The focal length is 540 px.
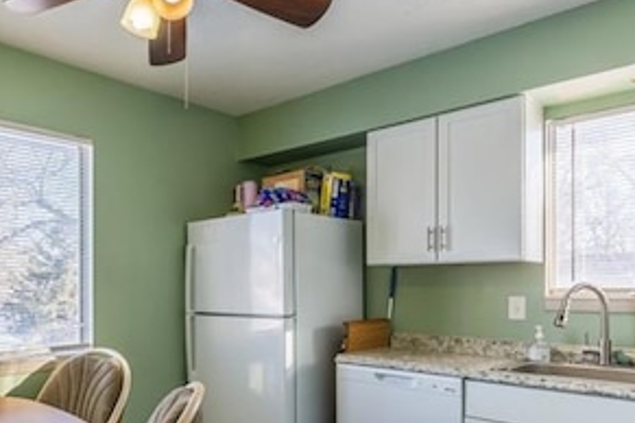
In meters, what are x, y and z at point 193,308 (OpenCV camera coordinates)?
(-0.79, 0.61, 3.29)

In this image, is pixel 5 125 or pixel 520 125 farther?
pixel 520 125

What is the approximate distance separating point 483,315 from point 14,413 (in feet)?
8.12

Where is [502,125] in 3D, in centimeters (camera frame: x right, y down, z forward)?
(82, -39, 304)

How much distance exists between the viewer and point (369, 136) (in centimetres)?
342

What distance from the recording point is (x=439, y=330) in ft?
11.0

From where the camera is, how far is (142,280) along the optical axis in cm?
314

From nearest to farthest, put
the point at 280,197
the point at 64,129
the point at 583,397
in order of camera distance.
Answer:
1. the point at 583,397
2. the point at 64,129
3. the point at 280,197

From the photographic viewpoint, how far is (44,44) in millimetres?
2619

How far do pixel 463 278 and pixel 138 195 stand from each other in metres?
1.92

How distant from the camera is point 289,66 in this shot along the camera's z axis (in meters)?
3.23

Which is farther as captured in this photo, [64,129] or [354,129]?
[354,129]

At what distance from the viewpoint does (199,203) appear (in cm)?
362

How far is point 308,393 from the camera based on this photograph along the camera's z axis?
302 centimetres

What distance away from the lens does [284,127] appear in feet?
12.4

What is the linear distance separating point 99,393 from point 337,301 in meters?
1.54

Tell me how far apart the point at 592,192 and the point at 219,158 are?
212 cm

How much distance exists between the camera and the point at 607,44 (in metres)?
2.81

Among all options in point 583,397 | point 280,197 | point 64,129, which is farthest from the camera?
point 280,197

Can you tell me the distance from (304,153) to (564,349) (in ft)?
6.26

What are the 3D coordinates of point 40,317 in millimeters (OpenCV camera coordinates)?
(-1461, 554, 2567)

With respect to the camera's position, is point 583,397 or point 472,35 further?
point 472,35

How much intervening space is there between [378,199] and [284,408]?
131 centimetres
